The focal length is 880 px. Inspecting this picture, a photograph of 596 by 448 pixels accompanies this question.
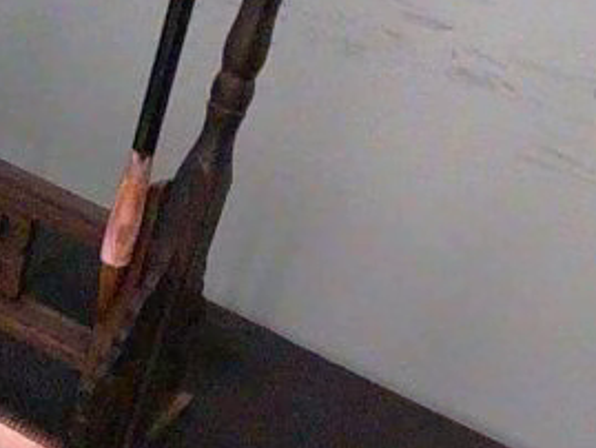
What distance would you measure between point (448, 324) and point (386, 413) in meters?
0.055

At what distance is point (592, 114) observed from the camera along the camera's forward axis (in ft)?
1.255

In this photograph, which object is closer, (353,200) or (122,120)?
(353,200)

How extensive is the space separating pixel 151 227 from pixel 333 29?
0.178 m

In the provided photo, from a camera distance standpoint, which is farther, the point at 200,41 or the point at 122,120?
the point at 122,120

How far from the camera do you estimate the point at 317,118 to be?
1.429 ft

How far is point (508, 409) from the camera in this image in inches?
17.21

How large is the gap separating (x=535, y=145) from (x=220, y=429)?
0.192 m

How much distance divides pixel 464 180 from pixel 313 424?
0.136 meters

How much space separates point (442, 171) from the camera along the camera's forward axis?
0.418 meters

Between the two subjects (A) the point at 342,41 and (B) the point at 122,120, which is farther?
(B) the point at 122,120

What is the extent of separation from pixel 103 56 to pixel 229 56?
0.228 m

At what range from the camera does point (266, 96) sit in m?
0.443

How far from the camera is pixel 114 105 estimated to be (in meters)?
0.479

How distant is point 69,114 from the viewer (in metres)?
0.490

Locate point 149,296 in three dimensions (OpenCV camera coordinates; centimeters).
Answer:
(-4.5, 2.3, 27.8)

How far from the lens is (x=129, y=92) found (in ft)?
1.551

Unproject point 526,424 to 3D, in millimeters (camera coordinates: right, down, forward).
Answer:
(118, 104, 435)

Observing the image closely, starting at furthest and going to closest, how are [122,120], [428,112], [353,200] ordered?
[122,120]
[353,200]
[428,112]

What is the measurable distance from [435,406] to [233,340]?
4.37 inches

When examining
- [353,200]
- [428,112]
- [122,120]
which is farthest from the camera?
[122,120]

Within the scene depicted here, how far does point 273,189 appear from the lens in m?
0.456

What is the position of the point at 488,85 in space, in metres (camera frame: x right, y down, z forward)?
(0.088, -0.063, 0.398)
